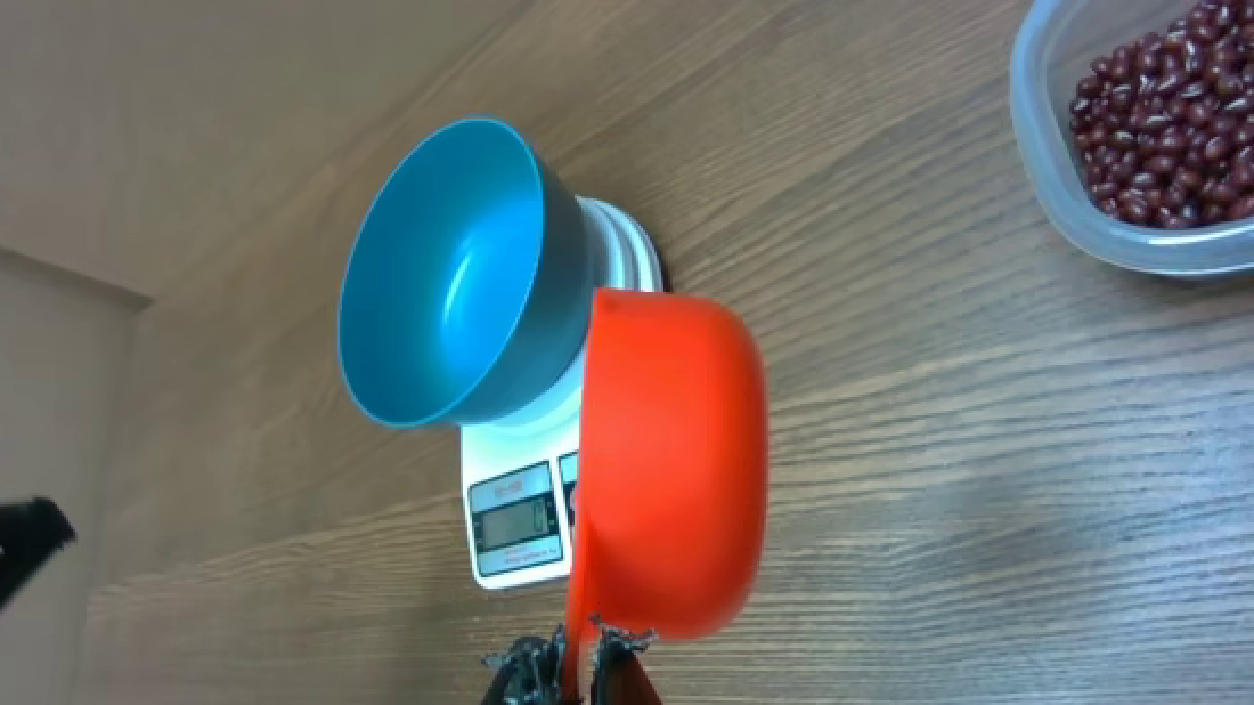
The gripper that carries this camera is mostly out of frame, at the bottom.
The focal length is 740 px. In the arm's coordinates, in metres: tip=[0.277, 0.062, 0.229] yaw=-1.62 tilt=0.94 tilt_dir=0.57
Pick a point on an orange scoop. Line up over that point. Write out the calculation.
Orange scoop: at (655, 475)
Going straight down, the gripper lands at: (990, 649)
Error right in the picture ≈ 0.012 m (measured in the arm's xy plane; from this camera angle, the point appears left of the landing spot)
Error up in the picture ≈ 0.025 m
Picture right, in the arm's axes = (cos(yaw), sin(yaw)) = (cos(-1.62), sin(-1.62)) = (-0.049, -0.999)
Picture up, in the arm's axes = (-sin(yaw), cos(yaw)) = (0.999, -0.049)
Move = error right · picture right + error up · picture up = 0.012 · (-0.049, -0.999) + 0.025 · (0.999, -0.049) = (0.024, -0.013) m
Goal = tip + move = (0.277, 0.062) + (0.024, -0.013) = (0.301, 0.049) m
Length of the move = √(0.024² + (-0.013)²) = 0.027 m
Already lined up (within 0.02 m)? 0.027 ≥ 0.02, so no
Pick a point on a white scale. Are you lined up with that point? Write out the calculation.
White scale: at (518, 448)
Going straight down, the gripper lands at: (990, 649)
Error right in the picture ≈ -0.228 m
Error up in the picture ≈ 0.106 m
Picture right, in the arm's axes = (cos(yaw), sin(yaw)) = (cos(-1.62), sin(-1.62)) = (-0.049, -0.999)
Picture up, in the arm's axes = (-sin(yaw), cos(yaw)) = (0.999, -0.049)
Move = error right · picture right + error up · picture up = -0.228 · (-0.049, -0.999) + 0.106 · (0.999, -0.049) = (0.117, 0.223) m
Goal = tip + move = (0.277, 0.062) + (0.117, 0.223) = (0.394, 0.285) m
Length of the move = √(0.117² + 0.223²) = 0.252 m
Lined up (within 0.02 m)? 0.252 ≥ 0.02, so no
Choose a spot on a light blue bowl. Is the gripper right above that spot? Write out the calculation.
Light blue bowl: at (468, 277)
Going straight down, the gripper lands at: (990, 649)
Error right in the picture ≈ -0.257 m
Error up in the picture ≈ 0.215 m
Picture right, in the arm's axes = (cos(yaw), sin(yaw)) = (cos(-1.62), sin(-1.62)) = (-0.049, -0.999)
Picture up, in the arm's axes = (-sin(yaw), cos(yaw)) = (0.999, -0.049)
Move = error right · picture right + error up · picture up = -0.257 · (-0.049, -0.999) + 0.215 · (0.999, -0.049) = (0.227, 0.246) m
Goal = tip + move = (0.277, 0.062) + (0.227, 0.246) = (0.504, 0.308) m
Length of the move = √(0.227² + 0.246²) = 0.335 m
Lined up (within 0.02 m)? 0.335 ≥ 0.02, so no
